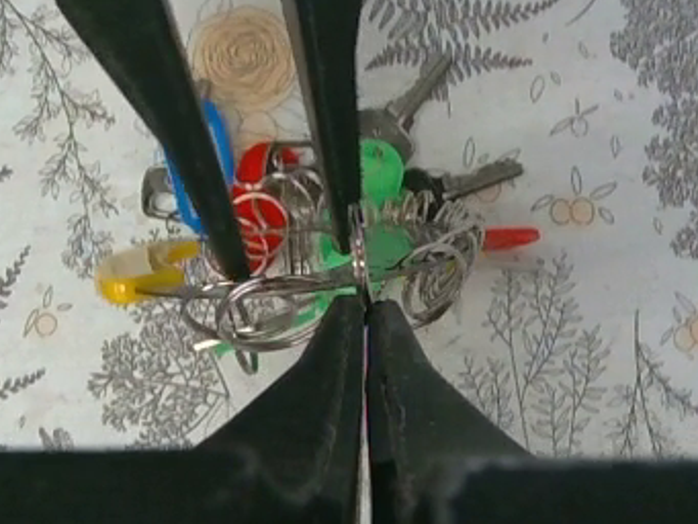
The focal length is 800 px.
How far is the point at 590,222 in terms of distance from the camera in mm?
287

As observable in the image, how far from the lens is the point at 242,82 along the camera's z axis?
0.944 feet

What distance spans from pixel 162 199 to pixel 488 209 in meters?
0.116

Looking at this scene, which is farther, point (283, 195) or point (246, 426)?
point (283, 195)

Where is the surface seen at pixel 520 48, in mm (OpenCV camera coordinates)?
(64, -79, 292)

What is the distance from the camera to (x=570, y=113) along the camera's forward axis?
11.42 inches

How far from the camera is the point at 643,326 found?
11.22 inches

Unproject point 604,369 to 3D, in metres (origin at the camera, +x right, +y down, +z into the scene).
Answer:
(0.091, 0.038, 0.284)

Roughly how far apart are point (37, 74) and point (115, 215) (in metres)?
0.059

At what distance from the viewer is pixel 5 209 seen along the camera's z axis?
28.2cm

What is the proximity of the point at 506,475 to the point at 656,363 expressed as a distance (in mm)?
272

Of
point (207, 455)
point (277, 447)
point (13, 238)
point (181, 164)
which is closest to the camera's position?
point (207, 455)

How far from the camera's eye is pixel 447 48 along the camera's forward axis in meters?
0.291

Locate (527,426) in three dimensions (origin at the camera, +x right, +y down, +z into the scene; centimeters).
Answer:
(6.2, 5.7, 28.1)

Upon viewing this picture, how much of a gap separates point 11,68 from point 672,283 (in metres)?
0.250

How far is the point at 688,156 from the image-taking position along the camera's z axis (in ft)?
0.952

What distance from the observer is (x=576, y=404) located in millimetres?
282

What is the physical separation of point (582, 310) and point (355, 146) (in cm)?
16.5

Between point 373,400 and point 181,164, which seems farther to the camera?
point 181,164

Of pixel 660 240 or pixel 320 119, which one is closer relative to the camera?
pixel 320 119

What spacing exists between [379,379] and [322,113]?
0.056 meters

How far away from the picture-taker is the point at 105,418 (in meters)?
0.278

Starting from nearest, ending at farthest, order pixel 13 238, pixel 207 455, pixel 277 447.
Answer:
1. pixel 207 455
2. pixel 277 447
3. pixel 13 238
